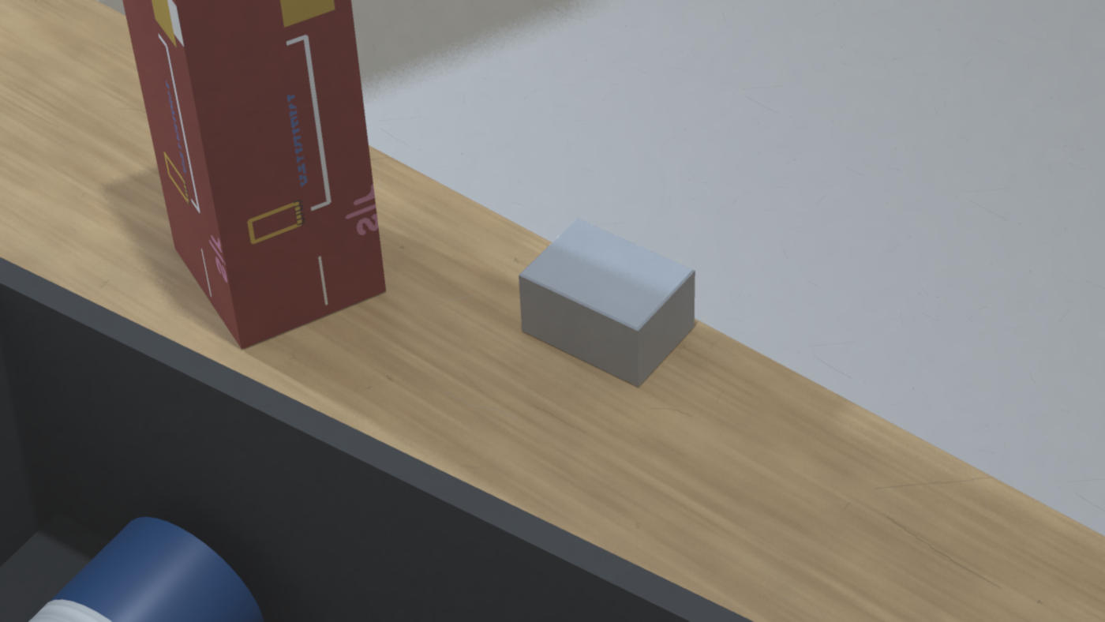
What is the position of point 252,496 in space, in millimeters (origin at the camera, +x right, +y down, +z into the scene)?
(-96, 59, 686)

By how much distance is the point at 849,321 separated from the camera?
2.109 metres

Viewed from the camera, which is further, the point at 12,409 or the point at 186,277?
the point at 186,277

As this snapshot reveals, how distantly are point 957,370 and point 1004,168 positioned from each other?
1.006 feet

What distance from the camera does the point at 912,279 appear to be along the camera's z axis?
2.149 meters

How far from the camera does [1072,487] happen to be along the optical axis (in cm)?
194.7

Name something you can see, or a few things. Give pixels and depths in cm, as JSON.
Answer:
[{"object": "block", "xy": [607, 301], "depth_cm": 80.6}]

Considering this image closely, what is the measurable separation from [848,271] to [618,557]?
62.35 inches

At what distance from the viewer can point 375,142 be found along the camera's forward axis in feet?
7.642

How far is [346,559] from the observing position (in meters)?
0.676

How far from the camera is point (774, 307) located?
2126mm

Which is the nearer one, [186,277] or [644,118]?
[186,277]

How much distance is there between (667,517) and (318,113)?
0.634 feet

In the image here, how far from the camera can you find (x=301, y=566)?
2.283 feet

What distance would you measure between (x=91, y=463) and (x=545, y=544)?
20.2 cm

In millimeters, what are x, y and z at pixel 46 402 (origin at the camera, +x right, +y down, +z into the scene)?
(-171, 31, 728)

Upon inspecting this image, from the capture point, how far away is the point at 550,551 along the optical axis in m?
0.606

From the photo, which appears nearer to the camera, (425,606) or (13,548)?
(425,606)
